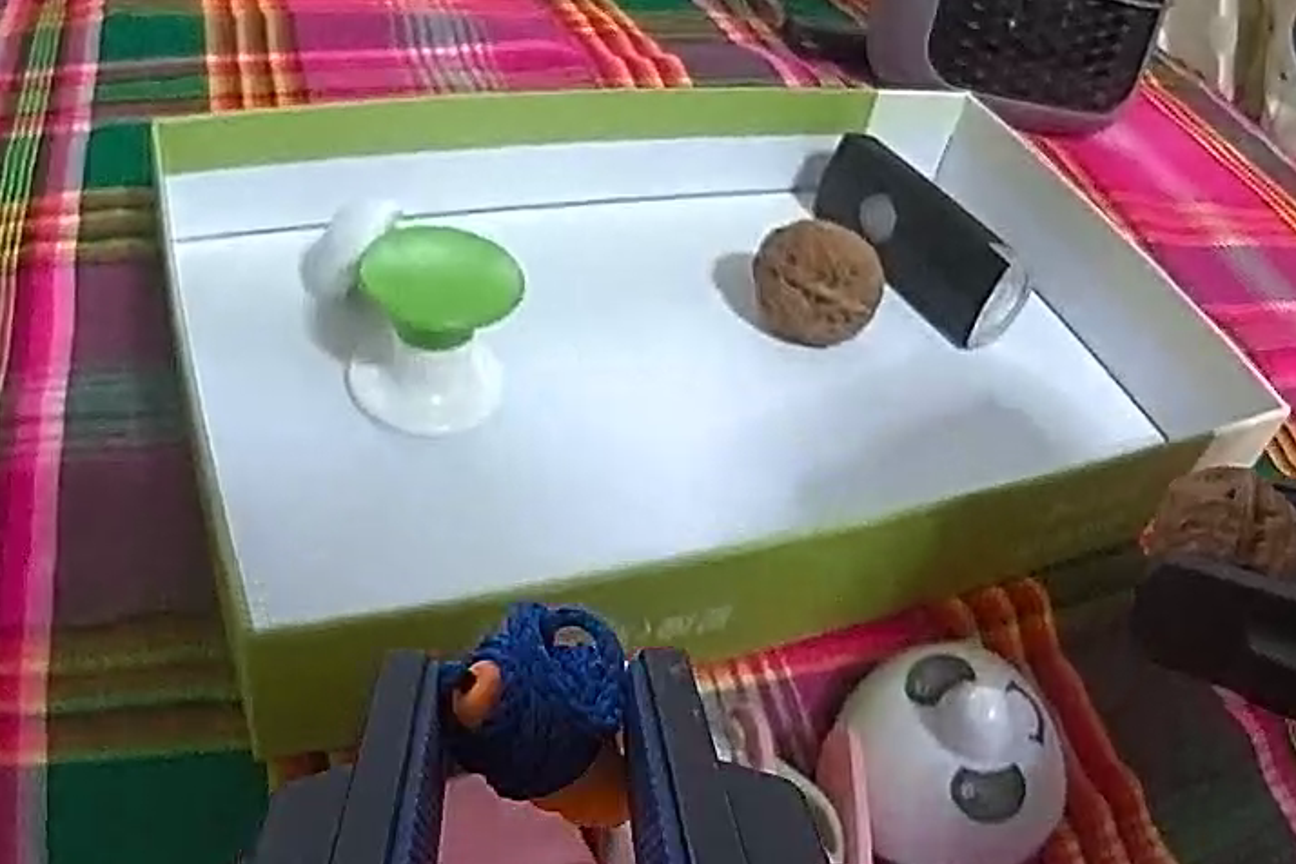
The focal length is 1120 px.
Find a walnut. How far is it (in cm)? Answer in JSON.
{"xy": [817, 274], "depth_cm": 25.2}
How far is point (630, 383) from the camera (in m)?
0.248
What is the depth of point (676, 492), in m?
0.226
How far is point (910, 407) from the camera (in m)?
0.257
